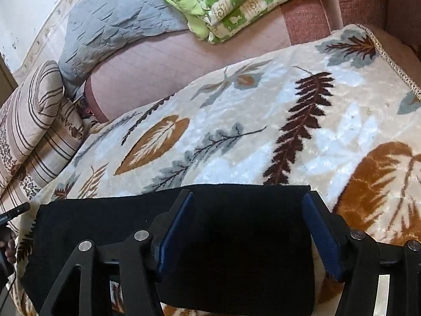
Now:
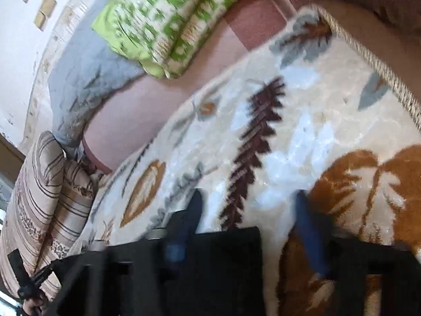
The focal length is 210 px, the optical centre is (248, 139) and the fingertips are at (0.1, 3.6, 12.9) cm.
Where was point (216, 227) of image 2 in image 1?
[258, 183]
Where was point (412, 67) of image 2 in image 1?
out of view
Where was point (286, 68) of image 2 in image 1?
[333, 67]
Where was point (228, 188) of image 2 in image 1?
[274, 149]
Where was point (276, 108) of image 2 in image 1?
[323, 94]
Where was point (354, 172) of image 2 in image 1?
[394, 157]
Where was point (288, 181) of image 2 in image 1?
[337, 154]
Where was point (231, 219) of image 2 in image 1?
[276, 178]
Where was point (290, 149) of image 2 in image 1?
[339, 129]
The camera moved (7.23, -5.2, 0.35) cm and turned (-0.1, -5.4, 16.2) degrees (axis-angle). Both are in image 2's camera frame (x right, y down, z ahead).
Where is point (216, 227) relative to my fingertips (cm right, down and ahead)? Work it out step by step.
Match in image 1: (258, 183)
Lens distortion: small
Corrected for the turn = (258, 183) rotated by (0.1, 5.4, -16.2) degrees = (290, 176)
Disparity in x = 290 - 216 = 74 px
Pixels from centre = 290 - 248 = 42 px
Depth = (focal length * move right - pixels from centre * move ahead) / disparity = (210 * 7.23 - 42 * 0.35) / 74 = (1518.3 - 14.7) / 74 = 1503.6 / 74 = 20.3 cm
Right of the camera ~ -3.4 cm
Down from the camera ~ 9.1 cm
Offset = (right, down, depth) - fingertips = (-3.4, 9.1, 20.3) - (0.1, 3.6, 12.9) = (-3.5, 5.5, 7.4) cm
Between the fingers? no
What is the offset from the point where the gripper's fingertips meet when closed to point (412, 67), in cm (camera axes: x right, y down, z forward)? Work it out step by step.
Match in image 1: out of view, so can't triangulate
Depth by eye ~ 15.7 cm
Right of the camera ~ 16.9 cm
Down from the camera ~ -7.4 cm
Offset = (right, down, depth) - fingertips = (16.9, -7.4, 15.7) - (0.1, 3.6, 12.9) = (16.8, -11.0, 2.8) cm
Between the fingers? no
